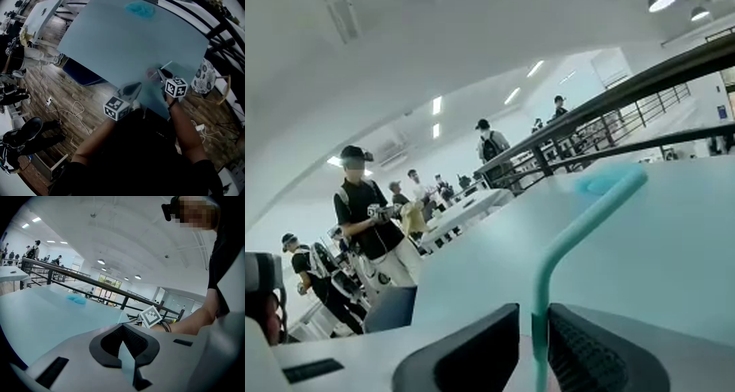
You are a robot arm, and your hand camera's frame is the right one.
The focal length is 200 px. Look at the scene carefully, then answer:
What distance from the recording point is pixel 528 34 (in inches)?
109.62

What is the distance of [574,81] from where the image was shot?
15.816 ft

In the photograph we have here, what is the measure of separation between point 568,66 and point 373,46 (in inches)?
190.43

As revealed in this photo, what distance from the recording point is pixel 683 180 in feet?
1.021

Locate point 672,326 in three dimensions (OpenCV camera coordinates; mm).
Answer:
(169, 127, 122)

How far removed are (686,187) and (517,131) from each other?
6009mm

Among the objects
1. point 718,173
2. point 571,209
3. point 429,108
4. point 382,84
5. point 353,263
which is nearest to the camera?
point 718,173

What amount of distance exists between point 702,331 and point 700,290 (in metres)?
0.056

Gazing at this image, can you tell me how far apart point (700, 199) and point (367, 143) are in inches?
259.97

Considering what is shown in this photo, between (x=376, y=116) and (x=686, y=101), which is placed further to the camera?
(x=686, y=101)

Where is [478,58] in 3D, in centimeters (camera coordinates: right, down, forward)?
(-22.8, -197.4, 266.7)

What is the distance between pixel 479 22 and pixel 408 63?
1.215 m

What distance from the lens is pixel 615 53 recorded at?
3804 millimetres

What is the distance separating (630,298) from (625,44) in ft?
18.497

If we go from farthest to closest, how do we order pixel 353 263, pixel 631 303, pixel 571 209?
1. pixel 353 263
2. pixel 571 209
3. pixel 631 303

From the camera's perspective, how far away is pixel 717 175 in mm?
250

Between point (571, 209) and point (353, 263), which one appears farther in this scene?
point (353, 263)

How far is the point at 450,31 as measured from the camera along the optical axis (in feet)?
8.032

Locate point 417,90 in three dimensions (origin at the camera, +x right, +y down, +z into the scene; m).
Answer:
(-0.977, -1.367, 2.524)

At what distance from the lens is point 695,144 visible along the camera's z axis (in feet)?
13.811

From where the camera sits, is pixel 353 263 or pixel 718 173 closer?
pixel 718 173

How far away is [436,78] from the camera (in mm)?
2564

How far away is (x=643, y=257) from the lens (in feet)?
0.745
